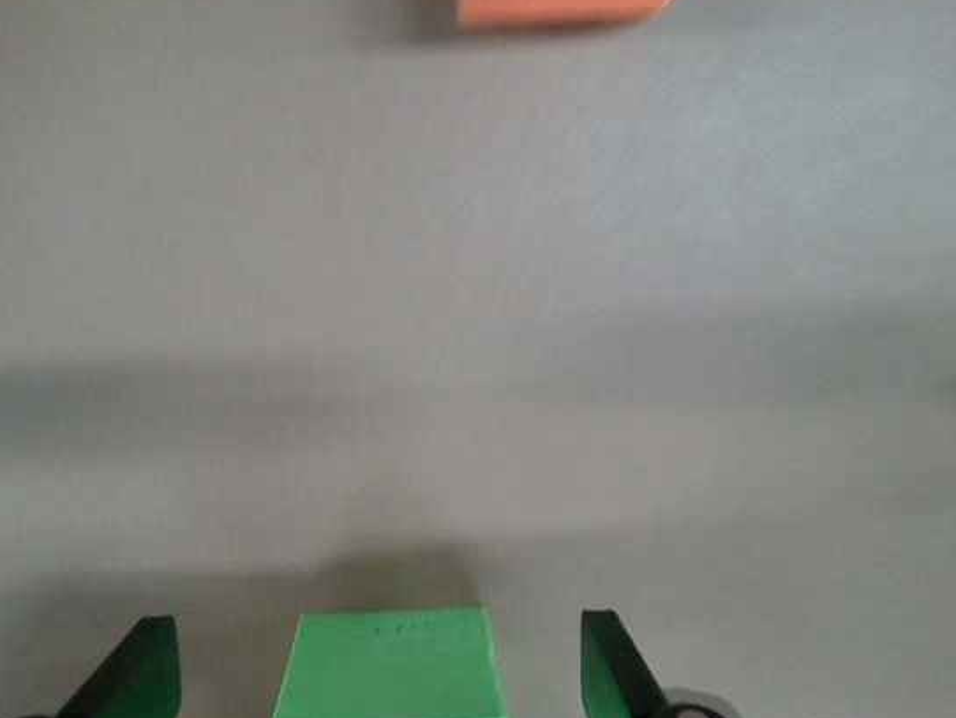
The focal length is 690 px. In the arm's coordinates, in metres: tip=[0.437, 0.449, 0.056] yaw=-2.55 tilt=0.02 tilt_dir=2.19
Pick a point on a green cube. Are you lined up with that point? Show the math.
Green cube: pixel (385, 703)
Going straight down, the gripper lands at: (390, 535)
Gap right in the image ≈ 0.001 m
Gap up in the image ≈ -0.024 m
Image right, in the arm's axes = (cos(yaw), sin(yaw)) = (cos(-2.55), sin(-2.55)) = (-0.830, -0.558)
Image up, in the arm's axes = (-sin(yaw), cos(yaw)) = (0.558, -0.830)
Move = gap right * image right + gap up * image up = 0.001 * (-0.830, -0.558) + (-0.024) * (0.558, -0.830) = (-0.014, 0.019) m
New position = tip + move = (0.437, 0.449) + (-0.014, 0.019) = (0.423, 0.468) m
Distance to move = sqrt((-0.014)^2 + 0.019^2) = 0.024 m
Lined up (within 0.02 m)? 0.024 >= 0.02, so no
